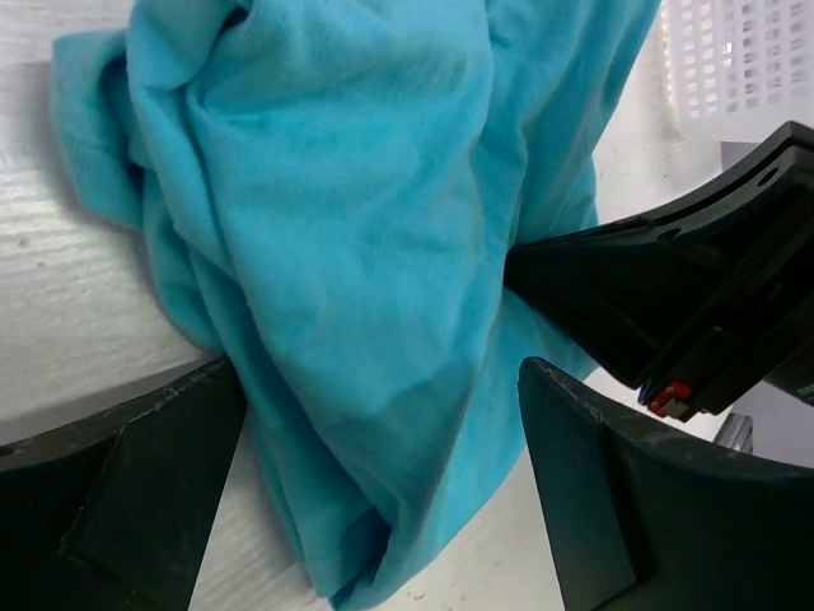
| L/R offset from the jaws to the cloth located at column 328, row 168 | Left: 13 millimetres. |
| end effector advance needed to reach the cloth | 31 millimetres. |
